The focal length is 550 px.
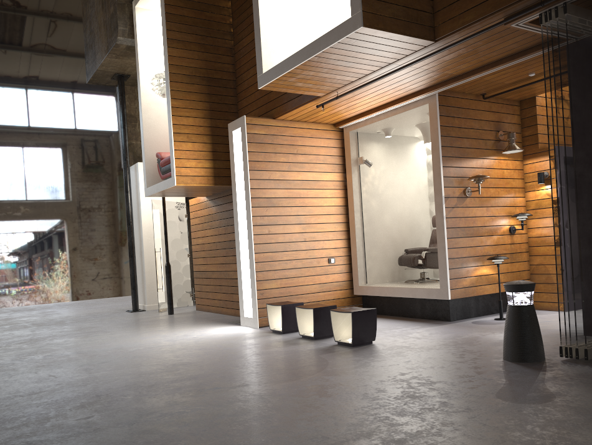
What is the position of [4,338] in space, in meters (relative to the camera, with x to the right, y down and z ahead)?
(-4.62, 1.83, 8.69)

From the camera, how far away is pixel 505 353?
4.81 meters

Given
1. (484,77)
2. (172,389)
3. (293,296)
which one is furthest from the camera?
(293,296)

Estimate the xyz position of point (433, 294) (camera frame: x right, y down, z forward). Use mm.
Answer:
(1848, 965, 7343)

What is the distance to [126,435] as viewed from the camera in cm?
339

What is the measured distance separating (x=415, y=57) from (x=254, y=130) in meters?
2.90

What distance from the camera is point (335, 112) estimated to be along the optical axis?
26.8ft

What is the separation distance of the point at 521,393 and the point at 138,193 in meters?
9.89

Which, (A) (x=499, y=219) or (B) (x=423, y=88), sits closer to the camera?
(B) (x=423, y=88)

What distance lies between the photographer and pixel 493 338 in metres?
5.89

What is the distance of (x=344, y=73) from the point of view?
21.0 ft

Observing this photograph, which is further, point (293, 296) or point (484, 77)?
point (293, 296)

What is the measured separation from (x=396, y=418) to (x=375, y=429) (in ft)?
0.77

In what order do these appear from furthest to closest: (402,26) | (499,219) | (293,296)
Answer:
(293,296) > (499,219) > (402,26)

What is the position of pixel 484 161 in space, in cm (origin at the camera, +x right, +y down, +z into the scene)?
(261, -84, 767)

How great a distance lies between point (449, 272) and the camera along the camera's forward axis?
7.15m

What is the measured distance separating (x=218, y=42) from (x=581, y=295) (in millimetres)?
6915

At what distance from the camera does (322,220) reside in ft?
28.4

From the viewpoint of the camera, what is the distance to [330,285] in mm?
8638

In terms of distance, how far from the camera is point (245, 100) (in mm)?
9089

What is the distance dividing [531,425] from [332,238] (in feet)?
18.9

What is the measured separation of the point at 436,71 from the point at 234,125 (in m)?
3.17

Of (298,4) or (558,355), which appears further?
(298,4)
